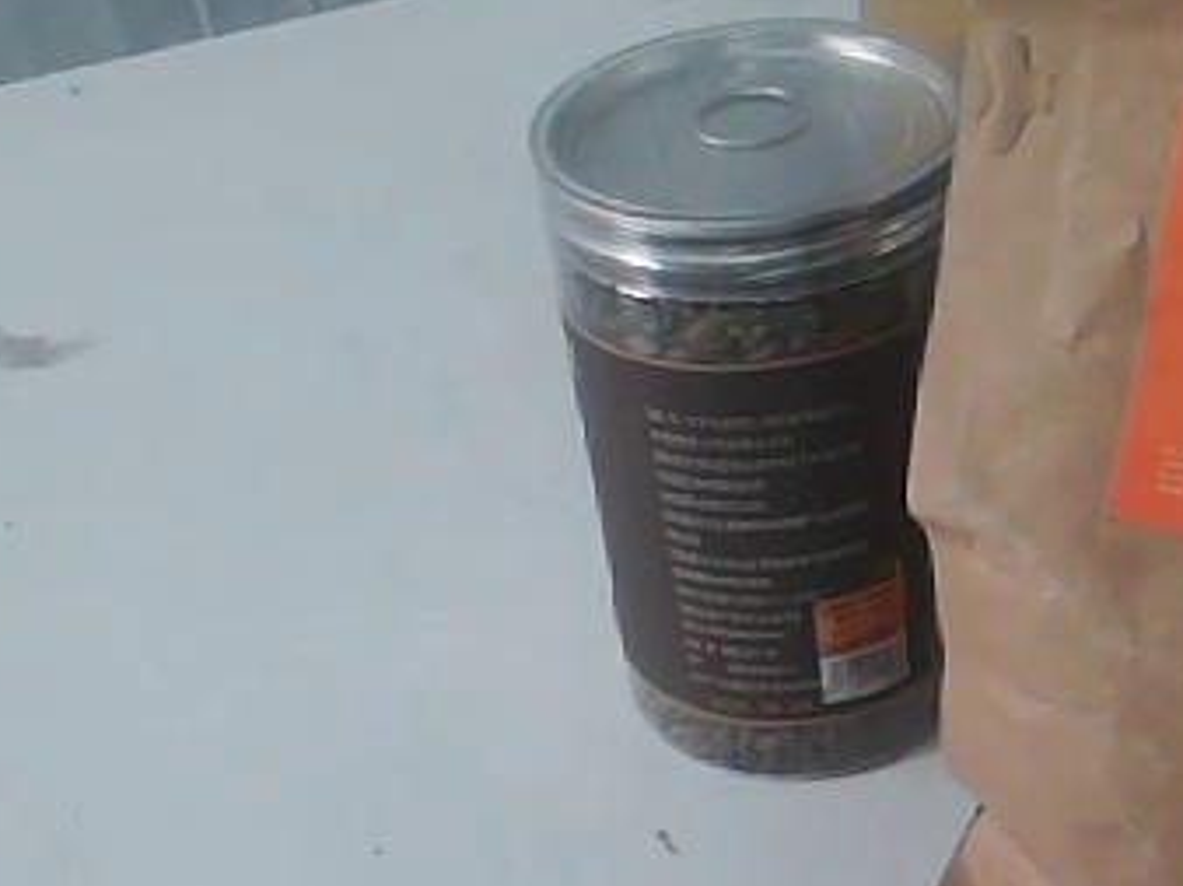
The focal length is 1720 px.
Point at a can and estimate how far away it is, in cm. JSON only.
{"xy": [747, 169], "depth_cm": 27.3}
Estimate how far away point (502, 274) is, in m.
0.504
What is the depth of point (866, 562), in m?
0.295
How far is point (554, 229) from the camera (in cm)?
27.9
